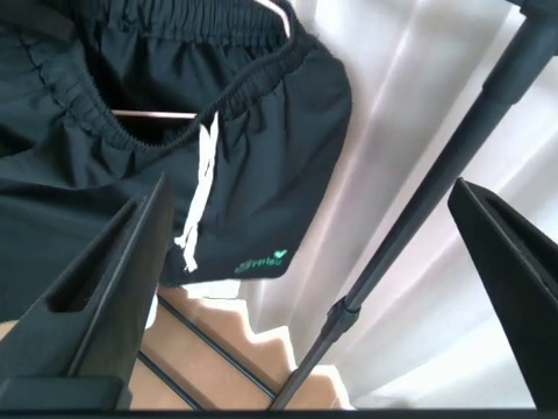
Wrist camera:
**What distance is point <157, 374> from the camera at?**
about 108.9 centimetres

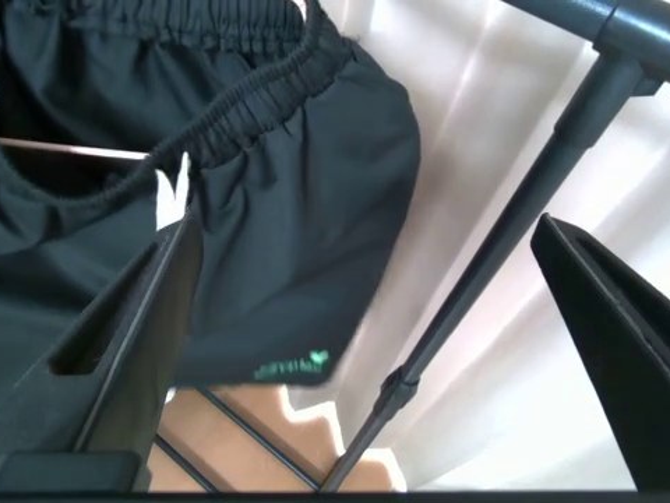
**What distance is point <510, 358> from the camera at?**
about 69.5 centimetres

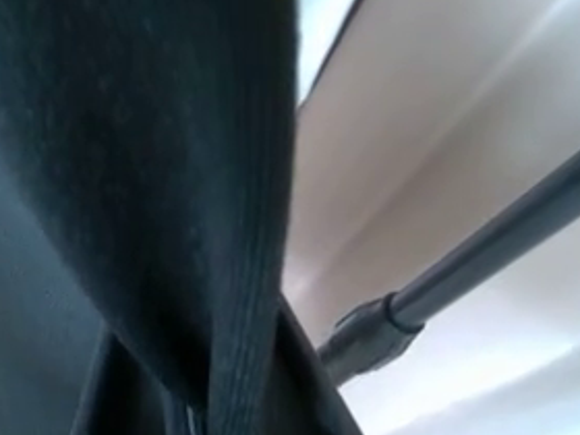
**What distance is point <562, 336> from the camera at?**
about 60.1 centimetres

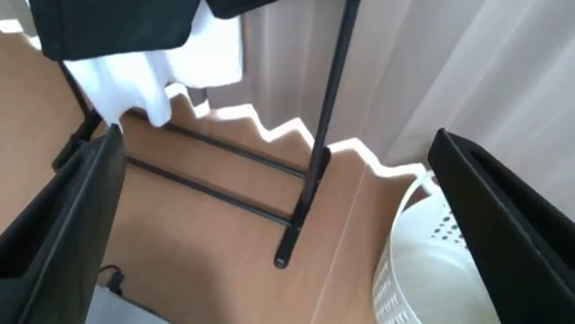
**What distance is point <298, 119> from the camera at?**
about 132.3 centimetres

